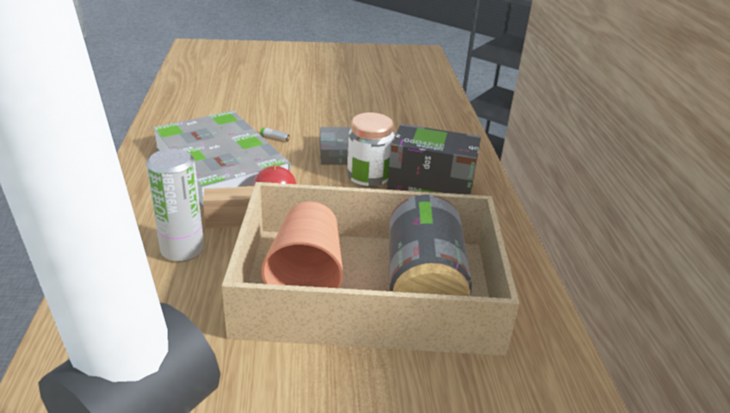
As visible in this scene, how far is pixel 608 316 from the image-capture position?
1092 millimetres

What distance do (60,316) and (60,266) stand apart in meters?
0.04

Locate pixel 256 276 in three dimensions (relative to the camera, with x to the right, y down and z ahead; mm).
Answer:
(-130, 84, 756)

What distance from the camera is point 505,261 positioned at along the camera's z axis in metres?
0.69

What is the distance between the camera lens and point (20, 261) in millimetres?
2095

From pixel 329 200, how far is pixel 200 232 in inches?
6.48

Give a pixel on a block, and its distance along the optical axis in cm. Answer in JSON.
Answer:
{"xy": [225, 206], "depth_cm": 82.2}

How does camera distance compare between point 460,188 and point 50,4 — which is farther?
point 460,188

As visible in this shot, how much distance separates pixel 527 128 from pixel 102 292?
1270 mm

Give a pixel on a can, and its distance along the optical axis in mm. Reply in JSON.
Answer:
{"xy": [176, 204], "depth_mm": 725}

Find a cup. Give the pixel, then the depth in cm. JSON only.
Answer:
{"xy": [303, 257], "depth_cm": 77.0}

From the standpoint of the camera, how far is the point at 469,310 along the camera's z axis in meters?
0.64

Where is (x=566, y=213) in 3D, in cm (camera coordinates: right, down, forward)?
(40.6, 1.5, 126.5)

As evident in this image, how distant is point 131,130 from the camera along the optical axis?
1.05 m

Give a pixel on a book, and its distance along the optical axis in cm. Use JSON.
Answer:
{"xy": [220, 150], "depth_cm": 94.2}

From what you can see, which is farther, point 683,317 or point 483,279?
point 683,317

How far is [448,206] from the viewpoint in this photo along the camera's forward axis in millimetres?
756

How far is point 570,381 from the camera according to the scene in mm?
650

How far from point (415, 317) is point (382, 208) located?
0.20 meters

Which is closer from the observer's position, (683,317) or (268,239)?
(268,239)

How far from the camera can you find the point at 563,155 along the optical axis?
128.2 centimetres
